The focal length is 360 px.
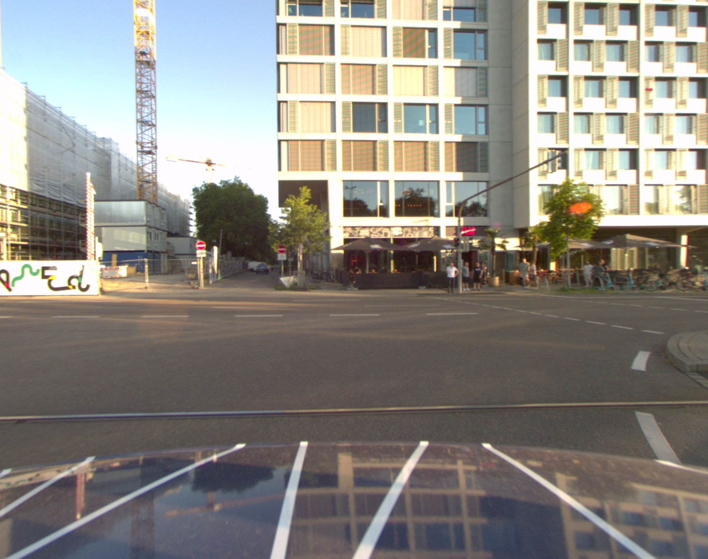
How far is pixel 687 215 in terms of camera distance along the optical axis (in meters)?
32.0

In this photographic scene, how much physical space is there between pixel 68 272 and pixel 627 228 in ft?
139

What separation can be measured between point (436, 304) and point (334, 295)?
6500 millimetres

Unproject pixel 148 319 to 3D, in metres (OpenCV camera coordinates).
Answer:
(-6.70, 1.30, 10.73)

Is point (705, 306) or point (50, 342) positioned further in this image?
point (705, 306)

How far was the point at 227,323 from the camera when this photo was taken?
10.0 m

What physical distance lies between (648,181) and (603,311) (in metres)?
24.3

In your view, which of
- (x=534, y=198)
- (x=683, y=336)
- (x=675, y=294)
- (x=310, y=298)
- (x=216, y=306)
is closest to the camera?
(x=683, y=336)

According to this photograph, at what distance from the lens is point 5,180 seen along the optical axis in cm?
3102

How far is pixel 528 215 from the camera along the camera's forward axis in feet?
97.2

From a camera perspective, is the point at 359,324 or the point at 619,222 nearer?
the point at 359,324

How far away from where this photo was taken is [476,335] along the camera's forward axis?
8773 millimetres

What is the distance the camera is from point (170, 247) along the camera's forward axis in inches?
1830

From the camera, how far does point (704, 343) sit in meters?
7.37

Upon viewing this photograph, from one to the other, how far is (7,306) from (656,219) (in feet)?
142

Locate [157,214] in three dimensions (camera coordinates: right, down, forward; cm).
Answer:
(-2404, -787, 3993)

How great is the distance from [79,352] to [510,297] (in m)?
19.1

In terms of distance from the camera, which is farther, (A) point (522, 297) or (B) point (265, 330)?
(A) point (522, 297)

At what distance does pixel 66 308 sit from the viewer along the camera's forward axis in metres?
13.8

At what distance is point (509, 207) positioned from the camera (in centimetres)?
3115

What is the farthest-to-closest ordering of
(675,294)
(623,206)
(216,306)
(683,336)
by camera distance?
(623,206), (675,294), (216,306), (683,336)

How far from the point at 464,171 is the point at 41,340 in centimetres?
2964

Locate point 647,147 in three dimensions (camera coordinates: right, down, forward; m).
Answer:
(22.52, -10.39, 31.05)
